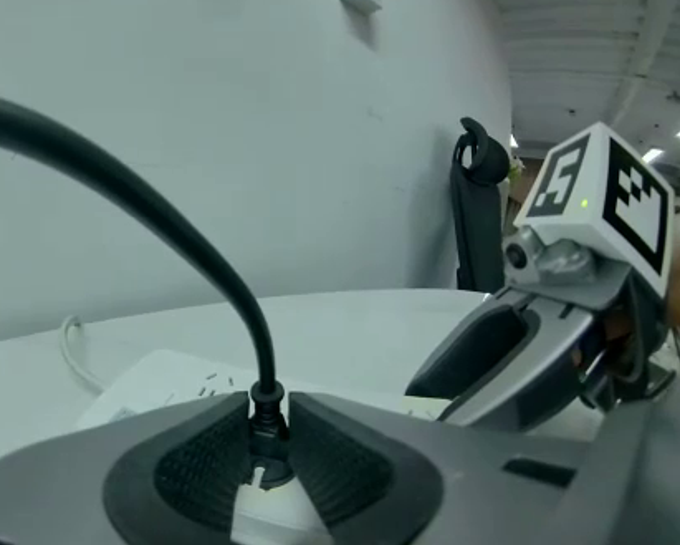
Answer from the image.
Operator: Is the spot at pixel <189, 365> or is the spot at pixel <139, 65> the farther one from the camera?
Robot: The spot at pixel <139, 65>.
Operator: Which sits further from the lens, the spot at pixel <412, 52> or the spot at pixel <212, 123>?
Robot: The spot at pixel <412, 52>.
Operator: Under 100 cm from the camera, the spot at pixel <392, 179>?
Robot: Yes.
Operator: What's the camera's distance to the spot at pixel <282, 156> (cm)?
Robot: 36.1 cm.
Operator: What is the direct line distance between the spot at pixel <282, 156> and the spot at pixel <212, 123> (cm)?
Robot: 11.9 cm.
